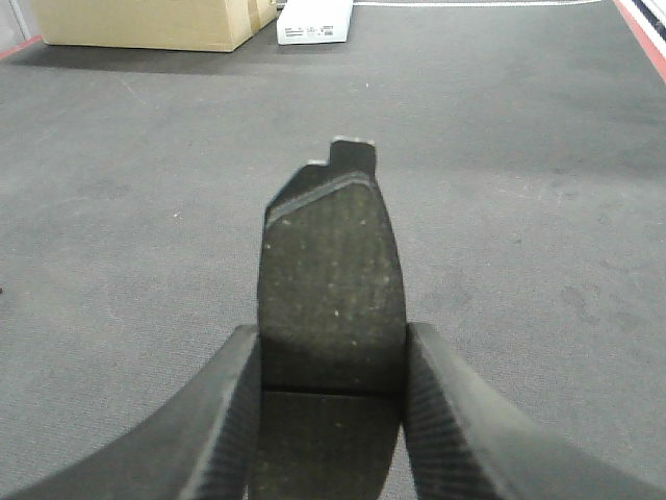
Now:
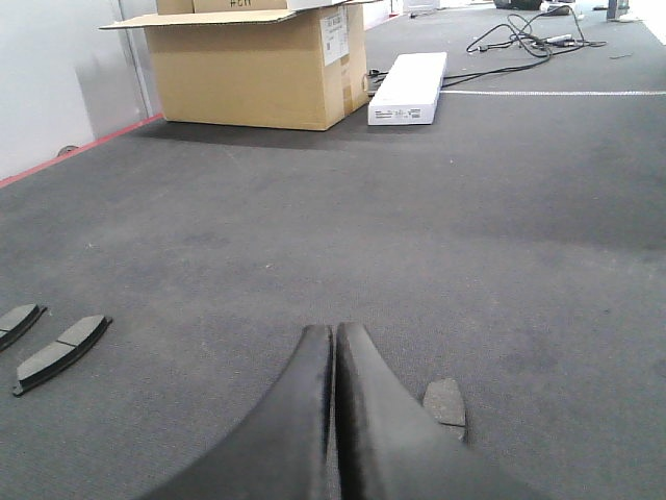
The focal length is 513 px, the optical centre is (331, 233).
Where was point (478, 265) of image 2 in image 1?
[396, 200]
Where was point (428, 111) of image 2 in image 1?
[341, 28]
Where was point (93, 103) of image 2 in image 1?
out of view
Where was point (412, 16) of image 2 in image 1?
out of view
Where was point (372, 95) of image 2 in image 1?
[280, 8]
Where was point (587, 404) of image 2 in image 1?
[500, 338]
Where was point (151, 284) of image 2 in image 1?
[43, 245]
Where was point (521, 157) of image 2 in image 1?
[437, 78]
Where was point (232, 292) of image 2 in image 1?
[138, 248]
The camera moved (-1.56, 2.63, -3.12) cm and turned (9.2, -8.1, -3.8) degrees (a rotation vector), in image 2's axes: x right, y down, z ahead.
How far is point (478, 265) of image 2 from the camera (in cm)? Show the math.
Same point in image 1: (396, 200)
Lens distortion: small
Without the rotation = (396, 200) rotated by (-9.2, 8.1, 3.8) degrees = (471, 290)
Parallax in y = 290 - 265 = 25 px
Pixels from centre = 290 - 233 = 57 px
Depth = (focal length · move down - pixels from centre · move ahead) / parallax = (513 · 2.63 - 57 · (-3.12)) / 25 = (1349.19 - (-177.84)) / 25 = 1527.03 / 25 = 61.1 cm
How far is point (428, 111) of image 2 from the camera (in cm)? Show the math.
Same point in image 1: (341, 28)
Lens distortion: small
Without the rotation = (341, 28) rotated by (-9.2, 8.1, 3.8) degrees = (423, 120)
Parallax in y = 120 - 111 = 9 px, too small to triangulate
Estimated depth ≈ 109.8 cm
